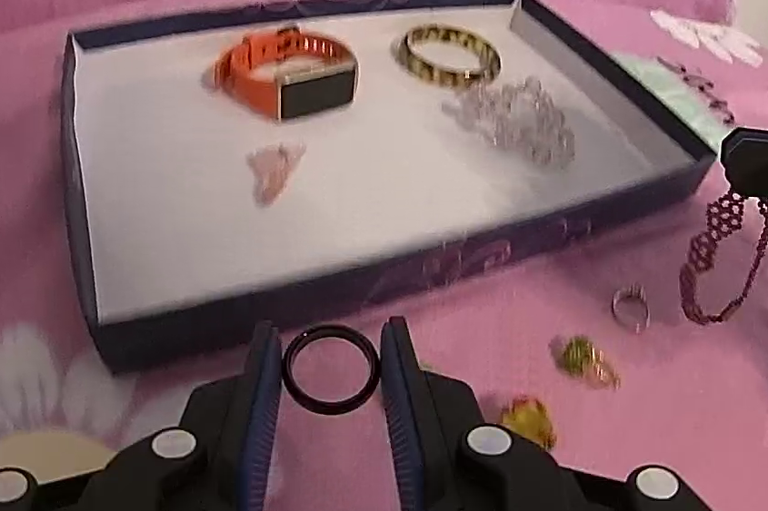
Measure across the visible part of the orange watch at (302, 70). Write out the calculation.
True size ~ 7.2 cm
Edge pixels: (214, 87), (355, 60)
Size in pixels = sqrt((355 - 214)**2 + (87 - 60)**2) = 144 px
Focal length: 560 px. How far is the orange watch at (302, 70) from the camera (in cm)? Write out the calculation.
Depth = focal length * true size / size in pixels = 560 * 7.2 / 144 = 28.0 cm
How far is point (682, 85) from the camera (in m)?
0.349
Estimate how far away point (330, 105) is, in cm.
27.3
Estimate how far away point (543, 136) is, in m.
0.283
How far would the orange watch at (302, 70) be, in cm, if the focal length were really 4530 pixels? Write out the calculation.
Depth = focal length * true size / size in pixels = 4530 * 7.2 / 144 = 226.5 cm
